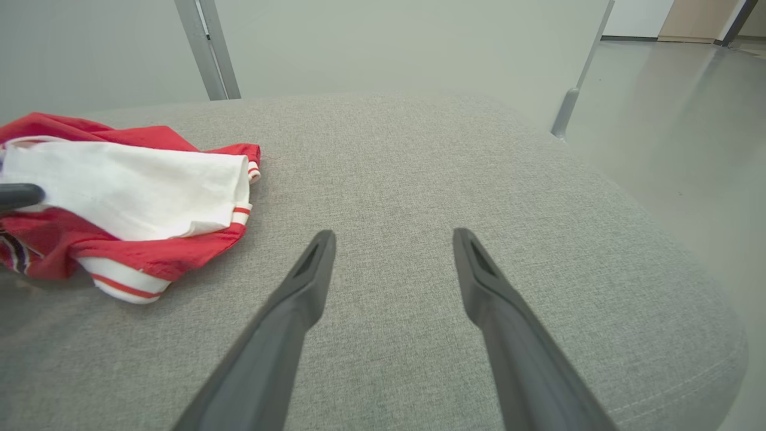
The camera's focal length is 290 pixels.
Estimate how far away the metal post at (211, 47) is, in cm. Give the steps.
True size: about 7.7 cm
Edge pixels: (193, 53), (225, 44)
Apparent size = sqrt((225 - 193)^2 + (53 - 44)^2) = 33 px
Depth = focal length * true size / apparent size = 290 * 7.7 / 33 = 67.7 cm
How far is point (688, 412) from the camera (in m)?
0.165
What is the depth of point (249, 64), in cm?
68.5
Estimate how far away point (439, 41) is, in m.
0.727
